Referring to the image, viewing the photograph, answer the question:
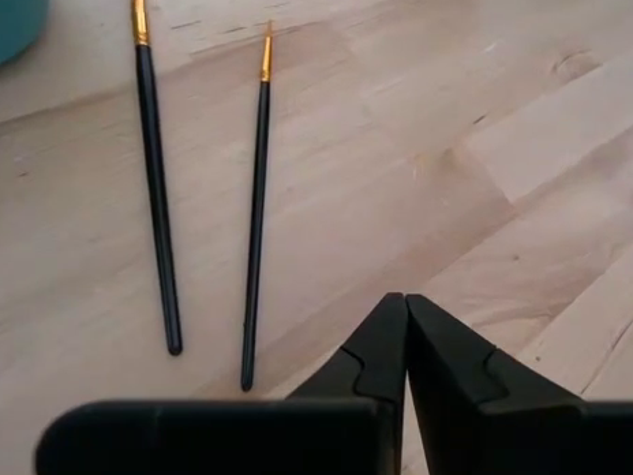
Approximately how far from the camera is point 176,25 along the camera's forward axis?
20.8cm

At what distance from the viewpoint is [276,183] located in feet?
0.612

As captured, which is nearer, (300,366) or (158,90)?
(300,366)

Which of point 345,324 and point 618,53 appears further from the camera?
point 618,53

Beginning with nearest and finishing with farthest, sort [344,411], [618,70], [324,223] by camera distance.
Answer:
[344,411] < [324,223] < [618,70]

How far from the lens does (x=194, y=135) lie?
7.42 inches

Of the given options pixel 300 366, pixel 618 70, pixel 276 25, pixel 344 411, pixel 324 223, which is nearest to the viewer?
pixel 344 411

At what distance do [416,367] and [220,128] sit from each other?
0.141 metres

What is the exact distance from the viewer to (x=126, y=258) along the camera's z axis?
0.165 meters

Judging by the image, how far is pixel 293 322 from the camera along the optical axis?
0.166m

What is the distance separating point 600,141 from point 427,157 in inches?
4.39

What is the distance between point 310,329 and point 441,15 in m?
0.193

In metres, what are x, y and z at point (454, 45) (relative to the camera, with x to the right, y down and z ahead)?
(0.077, -0.107, 0.238)

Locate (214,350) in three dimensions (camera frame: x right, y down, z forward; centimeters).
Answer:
(-3.5, 3.9, 15.8)

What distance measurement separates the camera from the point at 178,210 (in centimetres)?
17.5

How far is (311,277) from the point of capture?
0.570 ft

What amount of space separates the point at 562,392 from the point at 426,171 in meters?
0.155

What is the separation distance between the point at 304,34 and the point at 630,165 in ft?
0.630

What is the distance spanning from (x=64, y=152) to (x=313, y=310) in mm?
111

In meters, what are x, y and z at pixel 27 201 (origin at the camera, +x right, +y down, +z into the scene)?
(-0.101, -0.013, 0.167)

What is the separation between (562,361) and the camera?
17.8cm

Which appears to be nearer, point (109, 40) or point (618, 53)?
point (109, 40)

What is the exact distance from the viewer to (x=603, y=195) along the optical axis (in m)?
0.217
